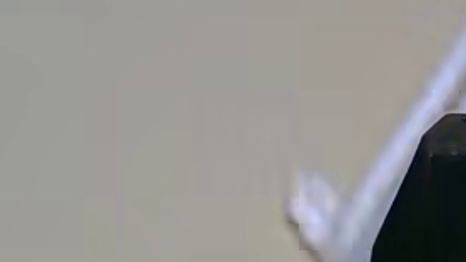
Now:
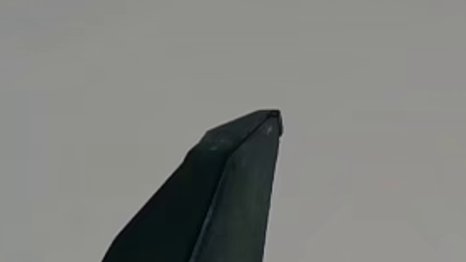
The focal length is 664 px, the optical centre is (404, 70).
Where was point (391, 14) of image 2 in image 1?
out of view
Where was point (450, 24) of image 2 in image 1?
out of view
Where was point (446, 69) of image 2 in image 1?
out of view
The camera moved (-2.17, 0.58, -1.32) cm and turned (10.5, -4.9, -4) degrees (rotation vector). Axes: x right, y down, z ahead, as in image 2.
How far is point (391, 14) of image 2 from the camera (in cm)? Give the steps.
Match in image 1: out of view, so can't triangulate
Estimated depth ≈ 39.3 cm
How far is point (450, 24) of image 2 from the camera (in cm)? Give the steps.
Match in image 1: out of view, so can't triangulate
Estimated depth ≈ 37.9 cm
